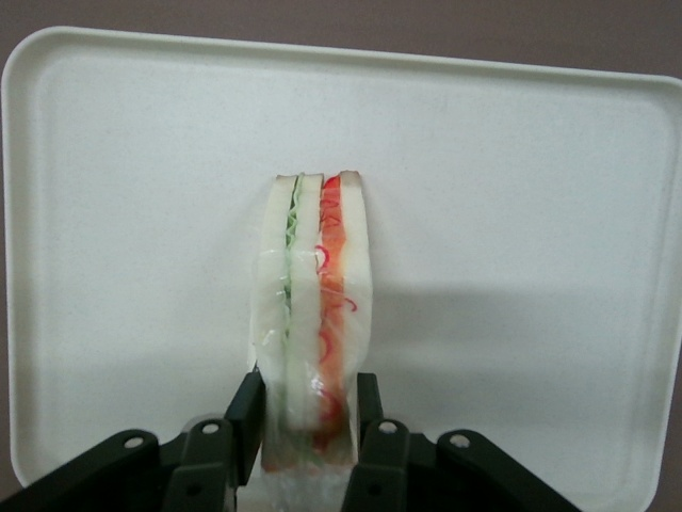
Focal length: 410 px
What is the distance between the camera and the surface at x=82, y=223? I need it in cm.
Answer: 22.7cm
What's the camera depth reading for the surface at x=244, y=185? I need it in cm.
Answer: 22.6cm
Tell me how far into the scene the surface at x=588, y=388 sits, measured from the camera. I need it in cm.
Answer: 24.5cm
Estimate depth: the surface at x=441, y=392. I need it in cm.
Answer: 24.3cm
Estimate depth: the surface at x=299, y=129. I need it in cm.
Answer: 22.3cm
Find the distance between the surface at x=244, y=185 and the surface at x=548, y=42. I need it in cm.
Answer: 18.1cm
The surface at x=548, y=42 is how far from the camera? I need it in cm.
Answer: 22.1cm
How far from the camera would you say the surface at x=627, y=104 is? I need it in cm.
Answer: 22.5cm
